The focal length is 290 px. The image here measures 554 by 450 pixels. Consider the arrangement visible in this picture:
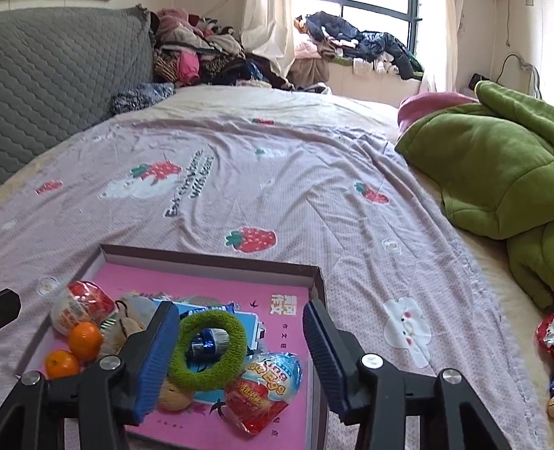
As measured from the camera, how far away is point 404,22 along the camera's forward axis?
95.53 inches

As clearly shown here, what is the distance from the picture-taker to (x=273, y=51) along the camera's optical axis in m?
1.98

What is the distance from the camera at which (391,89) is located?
2.38 m

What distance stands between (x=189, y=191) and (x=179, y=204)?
4.4 centimetres

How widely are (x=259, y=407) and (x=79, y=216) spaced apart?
43.7cm

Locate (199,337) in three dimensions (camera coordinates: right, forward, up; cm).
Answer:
(-7.0, 24.2, -10.5)

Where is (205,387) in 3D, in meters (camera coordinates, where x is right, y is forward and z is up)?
(-0.053, 0.191, -0.127)

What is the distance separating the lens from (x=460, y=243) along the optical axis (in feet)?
1.45

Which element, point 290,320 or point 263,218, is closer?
point 290,320

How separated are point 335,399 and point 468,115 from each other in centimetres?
69.3

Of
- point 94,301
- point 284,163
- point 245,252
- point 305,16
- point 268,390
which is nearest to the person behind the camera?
point 268,390

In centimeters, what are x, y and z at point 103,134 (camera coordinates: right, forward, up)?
(-53.4, 73.8, 29.3)

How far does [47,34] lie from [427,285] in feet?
4.38

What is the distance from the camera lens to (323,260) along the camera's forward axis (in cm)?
39.0

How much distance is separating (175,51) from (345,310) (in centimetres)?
182.1

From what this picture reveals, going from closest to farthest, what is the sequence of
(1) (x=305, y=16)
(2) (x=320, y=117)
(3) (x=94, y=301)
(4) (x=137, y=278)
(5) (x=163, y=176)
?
(3) (x=94, y=301) < (4) (x=137, y=278) < (5) (x=163, y=176) < (2) (x=320, y=117) < (1) (x=305, y=16)

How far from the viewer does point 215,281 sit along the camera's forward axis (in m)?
0.34

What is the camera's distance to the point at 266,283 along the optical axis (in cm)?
34.2

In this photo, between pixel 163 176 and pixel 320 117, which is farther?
pixel 320 117

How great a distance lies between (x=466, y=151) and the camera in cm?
51.0

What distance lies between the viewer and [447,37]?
1818mm

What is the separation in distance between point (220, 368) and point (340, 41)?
9.554 ft

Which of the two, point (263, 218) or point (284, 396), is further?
point (263, 218)
